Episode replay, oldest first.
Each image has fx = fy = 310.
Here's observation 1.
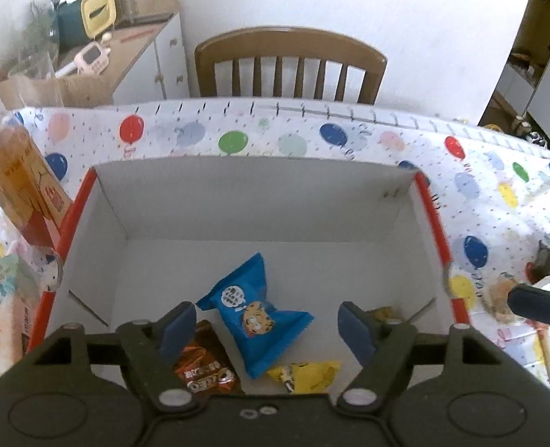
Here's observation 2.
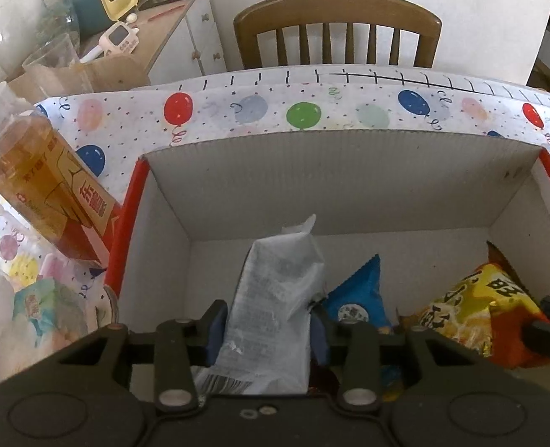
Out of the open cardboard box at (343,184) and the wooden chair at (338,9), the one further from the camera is the wooden chair.
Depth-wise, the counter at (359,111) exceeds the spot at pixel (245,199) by 5 inches.
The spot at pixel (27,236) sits 8 inches from the camera.
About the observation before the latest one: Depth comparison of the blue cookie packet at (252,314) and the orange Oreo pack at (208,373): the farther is the blue cookie packet.
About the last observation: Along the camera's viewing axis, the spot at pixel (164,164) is 7 inches out.
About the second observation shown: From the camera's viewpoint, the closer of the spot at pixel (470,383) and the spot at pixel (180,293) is the spot at pixel (470,383).
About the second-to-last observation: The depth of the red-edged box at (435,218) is 8 inches.
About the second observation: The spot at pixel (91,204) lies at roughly 8 inches from the camera.
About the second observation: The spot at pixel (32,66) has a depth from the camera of 11 inches.
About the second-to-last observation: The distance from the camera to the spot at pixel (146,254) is 12 inches.
